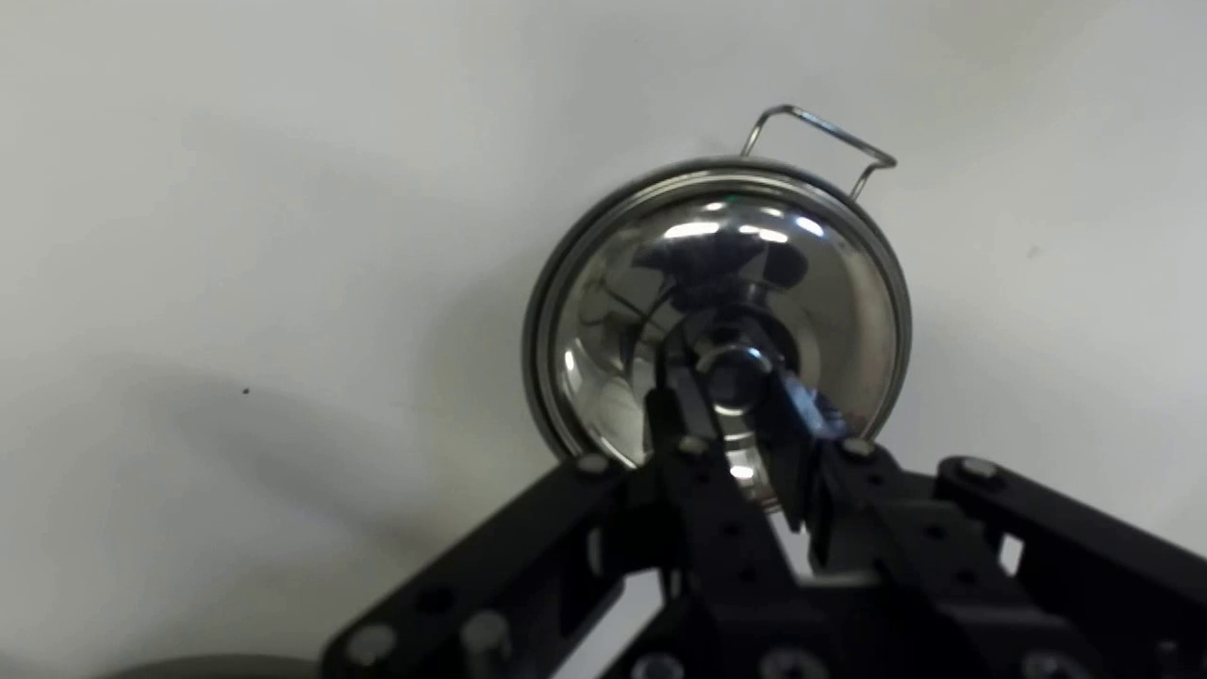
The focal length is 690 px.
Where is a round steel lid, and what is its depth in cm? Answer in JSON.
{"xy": [727, 229], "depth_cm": 17.6}
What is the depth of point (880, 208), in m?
0.21
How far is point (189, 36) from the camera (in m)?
0.19
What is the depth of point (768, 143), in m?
0.20
